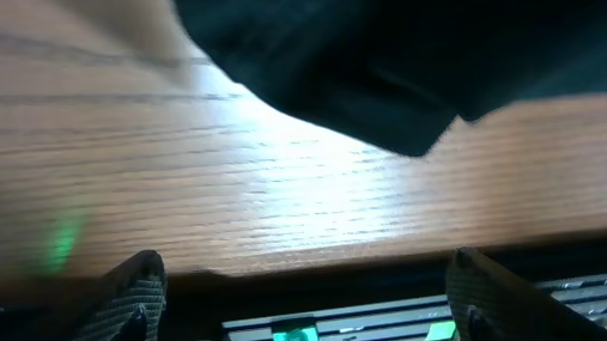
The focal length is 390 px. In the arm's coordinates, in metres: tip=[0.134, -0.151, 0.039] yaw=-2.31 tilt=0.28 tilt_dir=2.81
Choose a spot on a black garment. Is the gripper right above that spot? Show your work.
Black garment: at (393, 22)
Where the gripper would land: (287, 129)
Gap right in the image ≈ 0.028 m
Gap up in the image ≈ 0.043 m
Image right, in the arm's axes = (cos(yaw), sin(yaw)) = (cos(-2.31), sin(-2.31)) = (-0.674, -0.739)
Image up, in the arm's axes = (-sin(yaw), cos(yaw)) = (0.739, -0.674)
Move = gap right · image right + gap up · image up = 0.028 · (-0.674, -0.739) + 0.043 · (0.739, -0.674) = (0.013, -0.050) m
Target = tip + move = (0.134, -0.151) + (0.013, -0.050) = (0.147, -0.201) m
Length of the move = √(0.013² + (-0.050)²) = 0.052 m
Lined up (within 0.02 m)? 0.052 ≥ 0.02, so no
